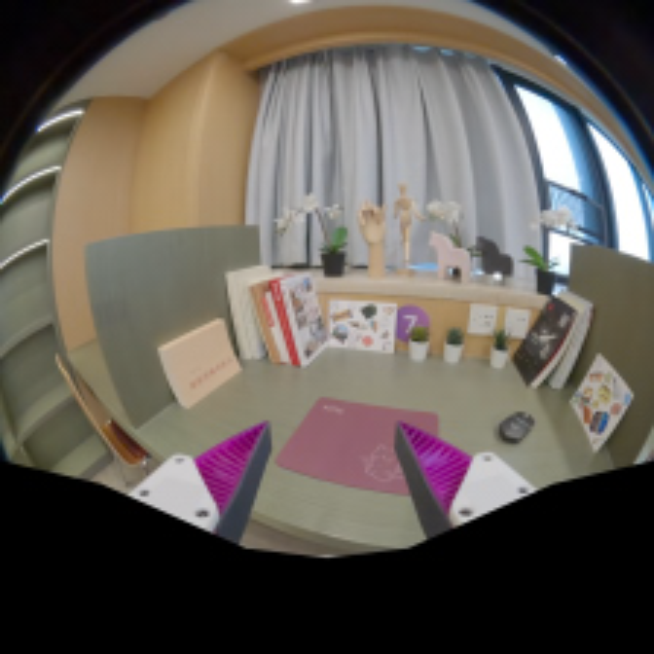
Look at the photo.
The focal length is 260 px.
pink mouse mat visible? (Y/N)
Y
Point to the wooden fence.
not in view
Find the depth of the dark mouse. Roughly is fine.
~350 mm
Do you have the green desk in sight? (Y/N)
Y
